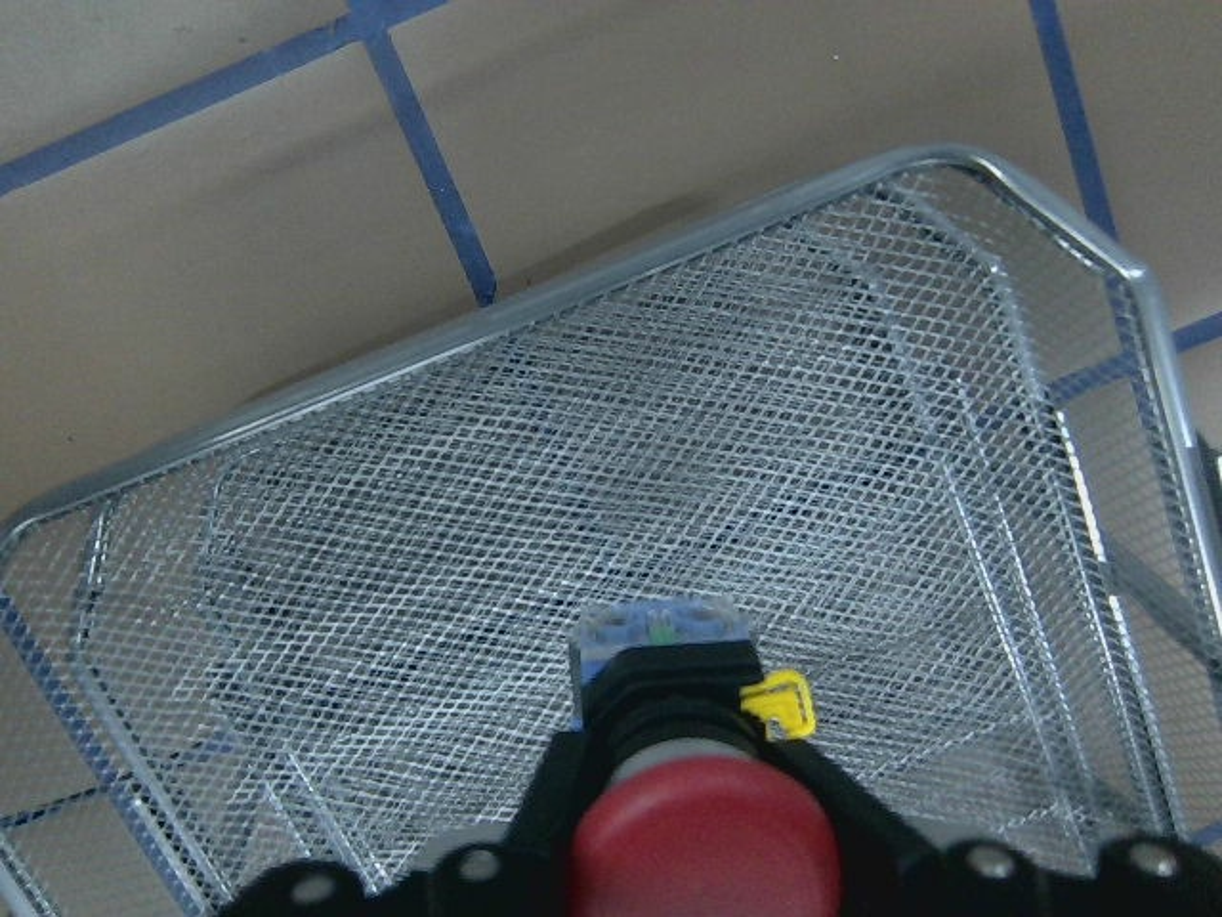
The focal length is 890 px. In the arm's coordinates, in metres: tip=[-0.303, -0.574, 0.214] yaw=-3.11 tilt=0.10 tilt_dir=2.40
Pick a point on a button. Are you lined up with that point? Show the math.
Button: pixel (705, 841)
Where the gripper would land: (680, 778)
Error right in the image ≈ -0.001 m
Error up in the image ≈ 0.010 m, after correcting for the viewing angle (in raw pixels, the point is below the landing spot)
Image right, in the arm's axes = (cos(yaw), sin(yaw)) = (cos(-3.11), sin(-3.11)) = (-1.000, -0.032)
Image up, in the arm's axes = (-sin(yaw), cos(yaw)) = (0.032, -1.000)
Move = error right × image right + error up × image up = -0.001 × (-1.000, -0.032) + 0.010 × (0.032, -1.000) = (0.001, -0.010) m
New position = tip + move = (-0.303, -0.574) + (0.001, -0.010) = (-0.302, -0.584) m
Distance to move = √(0.001² + (-0.010)²) = 0.010 m
Lined up (within 0.02 m)? 0.010 < 0.02, so yes
